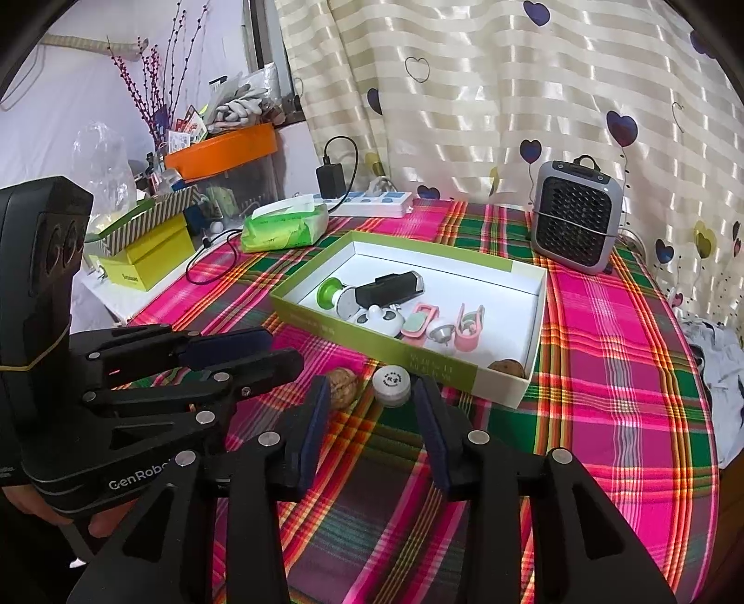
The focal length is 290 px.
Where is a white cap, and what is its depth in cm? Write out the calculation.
Pixel: (391, 380)
Opposite edges: (391, 365), (391, 407)
Size in the image = 407 - 365 = 42 px
Actual size: about 3.0 cm
Distance = focal length * actual size / size in the image = 290 * 3.0 / 42 = 20.7 cm
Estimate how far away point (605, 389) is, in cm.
17.2
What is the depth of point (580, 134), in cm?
31.3
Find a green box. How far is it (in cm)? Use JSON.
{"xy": [481, 273], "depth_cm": 29.3}
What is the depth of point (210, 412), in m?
0.084
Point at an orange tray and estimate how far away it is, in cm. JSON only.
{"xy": [231, 149], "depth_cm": 45.8}
